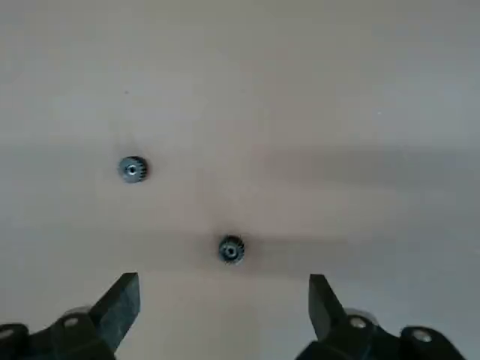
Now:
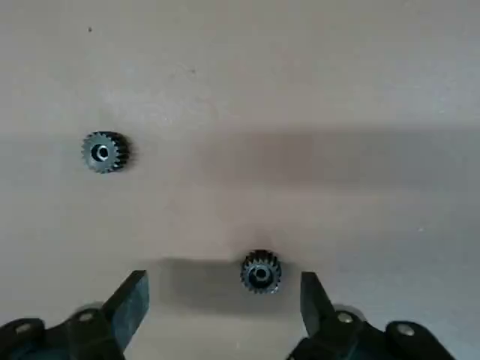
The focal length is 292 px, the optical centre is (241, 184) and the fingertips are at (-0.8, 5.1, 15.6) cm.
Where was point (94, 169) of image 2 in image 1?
[126, 180]
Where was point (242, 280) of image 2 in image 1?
[217, 255]
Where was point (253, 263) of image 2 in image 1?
[225, 244]
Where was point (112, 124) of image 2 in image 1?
[138, 151]
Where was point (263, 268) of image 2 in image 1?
[232, 248]
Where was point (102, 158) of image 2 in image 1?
[131, 173]
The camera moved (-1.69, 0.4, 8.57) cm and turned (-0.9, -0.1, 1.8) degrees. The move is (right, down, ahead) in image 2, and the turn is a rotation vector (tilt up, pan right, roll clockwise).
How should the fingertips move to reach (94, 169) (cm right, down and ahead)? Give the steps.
Same point in image 1: (126, 180)
Lens distortion: small
Corrected for the turn = (126, 180) rotated by (0.9, 0.1, -1.8) degrees = (126, 179)
Shift in x = 126 - 94 = 32 px
Pixels from centre = 126 - 241 = -115 px
Depth = (focal length * move right - pixels from centre * move ahead) / shift = (292 * (-1.69) - (-115) * 8.57) / 32 = (-493.48 - (-985.55)) / 32 = 492.07 / 32 = 15.4 cm
Right of the camera = (x - centre x) * depth / focal length = (94 - 241) * 15.4 / 292 = -7.8 cm
Down from the camera = (y - centre y) * depth / focal length = (169 - 184) * 15.4 / 292 = -0.8 cm
Offset = (right, down, depth) - fingertips = (-7.8, -0.8, 15.4) - (-0.8, 5.1, 15.6) = (-7.0, -5.9, -0.2) cm
Between the fingers? no
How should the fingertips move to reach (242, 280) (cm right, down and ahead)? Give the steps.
Same point in image 1: (217, 255)
Lens distortion: small
Corrected for the turn = (217, 255) rotated by (0.9, 0.1, -1.8) degrees = (220, 251)
Shift in y = 251 - 280 = -29 px
Pixels from centre = 251 - 184 = 67 px
Depth = (focal length * move down - pixels from centre * move ahead) / shift = (292 * 0.4 - 67 * 8.57) / (-29) = (116.8 - 574.19) / (-29) = -457.39 / (-29) = 15.8 cm
Right of the camera = (x - centre x) * depth / focal length = (242 - 241) * 15.8 / 292 = 0.1 cm
Down from the camera = (y - centre y) * depth / focal length = (280 - 184) * 15.8 / 292 = 5.2 cm
Offset = (right, down, depth) - fingertips = (0.1, 5.2, 15.8) - (-0.8, 5.1, 15.6) = (0.9, 0.1, 0.2) cm
Between the fingers? yes
